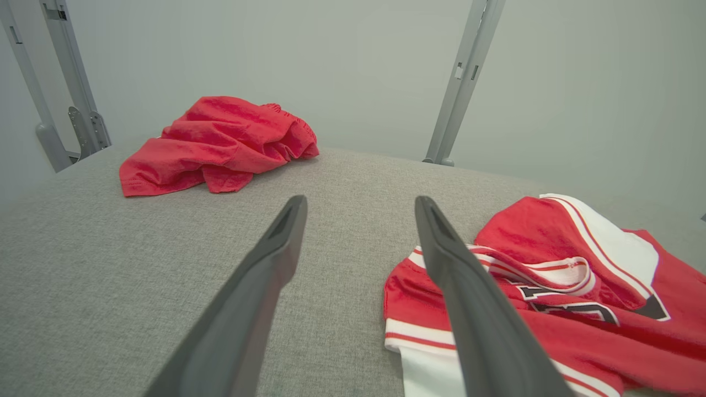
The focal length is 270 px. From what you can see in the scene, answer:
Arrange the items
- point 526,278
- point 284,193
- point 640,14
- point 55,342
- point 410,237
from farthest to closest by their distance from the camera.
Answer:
point 640,14 → point 284,193 → point 410,237 → point 526,278 → point 55,342

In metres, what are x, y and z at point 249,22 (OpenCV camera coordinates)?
(-0.241, -0.394, 0.621)

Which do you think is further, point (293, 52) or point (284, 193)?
point (293, 52)

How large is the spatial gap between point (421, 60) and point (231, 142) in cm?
54.3

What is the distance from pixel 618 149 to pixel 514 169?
294 mm

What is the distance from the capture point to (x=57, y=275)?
195 mm

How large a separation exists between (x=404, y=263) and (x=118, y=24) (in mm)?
865

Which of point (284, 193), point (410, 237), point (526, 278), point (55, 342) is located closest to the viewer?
point (55, 342)

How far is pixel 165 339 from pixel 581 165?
3.366 feet

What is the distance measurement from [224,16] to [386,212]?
0.627 m

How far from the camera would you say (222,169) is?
0.299 meters

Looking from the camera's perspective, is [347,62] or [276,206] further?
[347,62]

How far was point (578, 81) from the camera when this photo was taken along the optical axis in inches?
26.12

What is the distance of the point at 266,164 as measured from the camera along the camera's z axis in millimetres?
314

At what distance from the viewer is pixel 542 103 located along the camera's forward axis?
698mm

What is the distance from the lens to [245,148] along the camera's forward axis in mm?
289

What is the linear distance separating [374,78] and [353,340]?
630 mm

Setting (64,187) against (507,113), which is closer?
(64,187)

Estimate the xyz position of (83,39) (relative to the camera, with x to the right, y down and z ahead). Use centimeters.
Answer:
(-68.1, -38.2, 64.3)

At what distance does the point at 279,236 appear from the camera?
8.1cm

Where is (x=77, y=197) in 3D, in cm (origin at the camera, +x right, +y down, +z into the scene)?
(-28.9, 0.7, 27.1)

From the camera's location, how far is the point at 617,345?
181 mm

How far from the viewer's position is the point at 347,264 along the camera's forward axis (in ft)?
0.781
